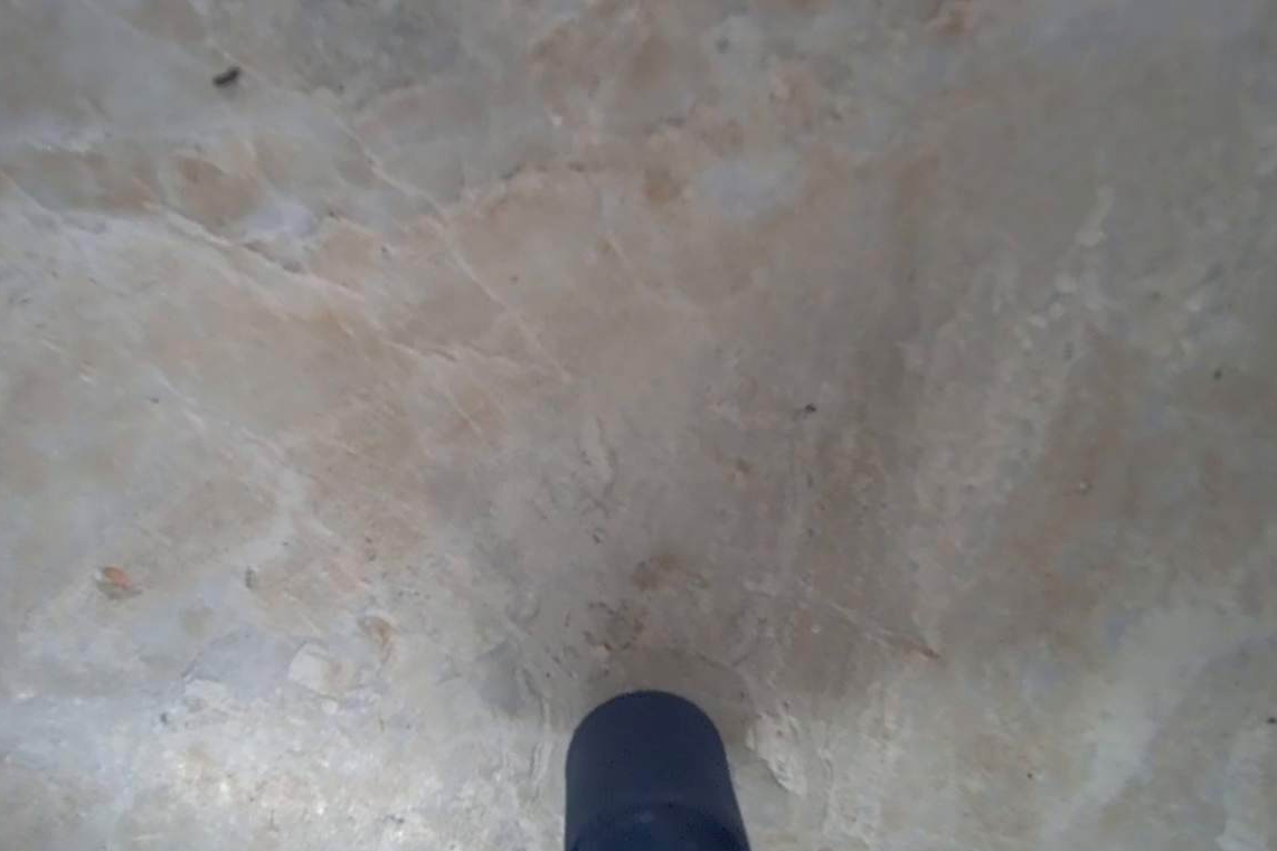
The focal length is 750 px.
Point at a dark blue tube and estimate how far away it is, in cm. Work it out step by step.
Pixel: (654, 841)
Edges: (566, 826), (743, 826)
Span in the image = 743 − 566 = 177 px
Physical span ≈ 2.3 cm
Distance from the camera = focal length × physical span ÷ span in the image = 750 × 2.3 ÷ 177 = 9.7 cm
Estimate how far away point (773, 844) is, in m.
0.13
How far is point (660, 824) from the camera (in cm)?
9.5
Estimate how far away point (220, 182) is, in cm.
9.9
